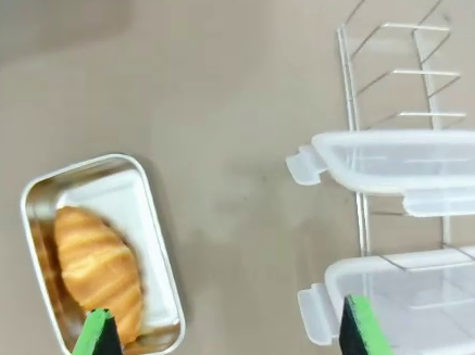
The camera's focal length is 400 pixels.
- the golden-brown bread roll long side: 133 mm
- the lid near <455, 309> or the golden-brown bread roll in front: the lid
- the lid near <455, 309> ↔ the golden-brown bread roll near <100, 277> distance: 304 mm
